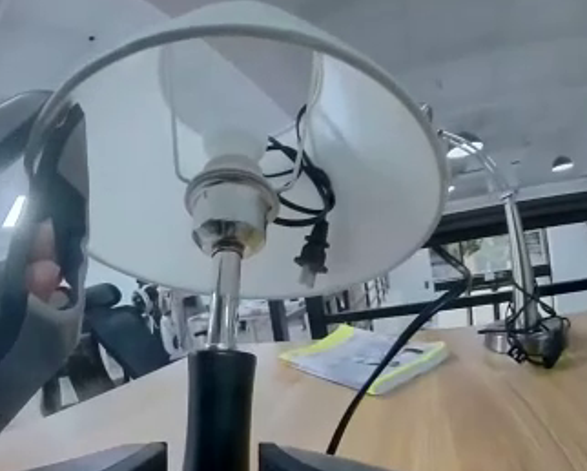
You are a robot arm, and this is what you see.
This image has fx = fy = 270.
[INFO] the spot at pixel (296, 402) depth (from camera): 35 centimeters.
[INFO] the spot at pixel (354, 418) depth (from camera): 28 centimeters.
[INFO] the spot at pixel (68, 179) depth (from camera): 9 centimeters.
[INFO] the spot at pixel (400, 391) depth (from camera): 34 centimeters.
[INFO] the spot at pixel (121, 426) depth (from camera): 28 centimeters.
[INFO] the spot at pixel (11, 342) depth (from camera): 4 centimeters.
